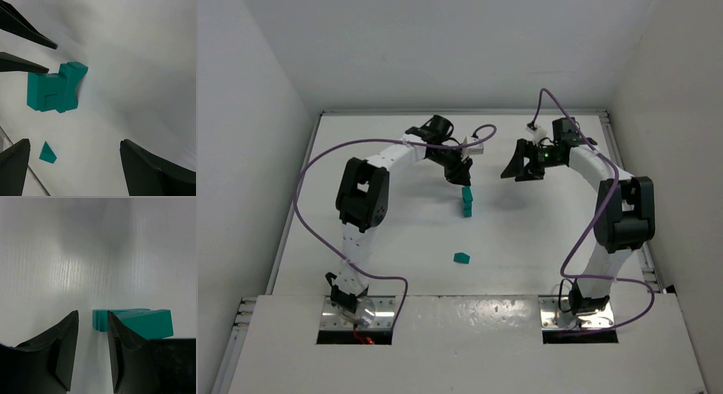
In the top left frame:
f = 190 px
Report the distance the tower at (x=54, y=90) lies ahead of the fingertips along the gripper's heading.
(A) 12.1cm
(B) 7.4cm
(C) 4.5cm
(A) 12.1cm
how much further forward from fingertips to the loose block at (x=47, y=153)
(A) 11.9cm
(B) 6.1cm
(A) 11.9cm
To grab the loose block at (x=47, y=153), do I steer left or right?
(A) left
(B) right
(A) left
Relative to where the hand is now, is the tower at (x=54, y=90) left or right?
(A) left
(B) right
(A) left
